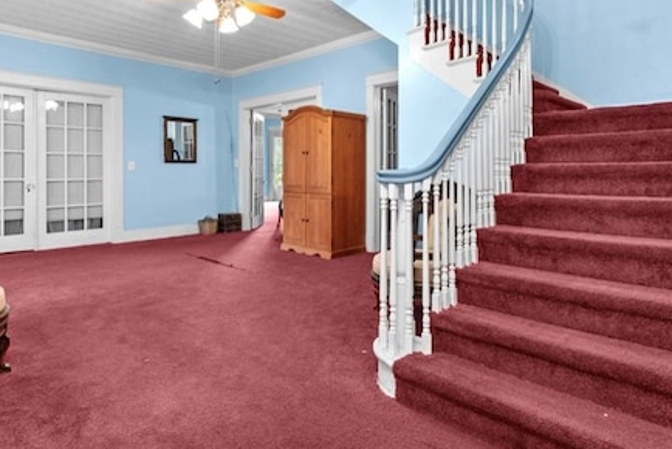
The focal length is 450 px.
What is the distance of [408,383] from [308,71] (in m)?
5.12

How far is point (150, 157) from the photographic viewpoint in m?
6.47

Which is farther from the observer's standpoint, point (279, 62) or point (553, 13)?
point (279, 62)

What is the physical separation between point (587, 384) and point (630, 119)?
1.99 meters

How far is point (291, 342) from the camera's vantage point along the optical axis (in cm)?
270

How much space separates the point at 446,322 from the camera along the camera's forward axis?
2151 mm

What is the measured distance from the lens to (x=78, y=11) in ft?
15.1

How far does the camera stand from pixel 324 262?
5.02 meters

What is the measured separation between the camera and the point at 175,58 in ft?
21.0

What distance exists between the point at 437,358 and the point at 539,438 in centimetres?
56

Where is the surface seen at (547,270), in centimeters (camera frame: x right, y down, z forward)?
(106, 22, 227)

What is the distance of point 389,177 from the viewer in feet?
6.81

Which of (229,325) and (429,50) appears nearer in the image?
(229,325)

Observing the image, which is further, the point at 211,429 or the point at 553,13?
the point at 553,13

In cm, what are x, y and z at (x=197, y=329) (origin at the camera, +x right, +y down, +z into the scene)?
(-88, 66, 293)

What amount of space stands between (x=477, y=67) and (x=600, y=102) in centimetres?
136

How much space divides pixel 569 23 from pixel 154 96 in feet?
17.7

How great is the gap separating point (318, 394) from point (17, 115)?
216 inches

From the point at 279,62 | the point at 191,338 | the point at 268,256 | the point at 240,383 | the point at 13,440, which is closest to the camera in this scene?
the point at 13,440

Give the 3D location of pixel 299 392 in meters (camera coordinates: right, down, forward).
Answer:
(-0.17, 0.76, 2.13)

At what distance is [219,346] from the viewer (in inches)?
105

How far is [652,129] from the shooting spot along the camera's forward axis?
9.31 feet

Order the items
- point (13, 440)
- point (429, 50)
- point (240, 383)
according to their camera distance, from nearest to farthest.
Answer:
point (13, 440)
point (240, 383)
point (429, 50)
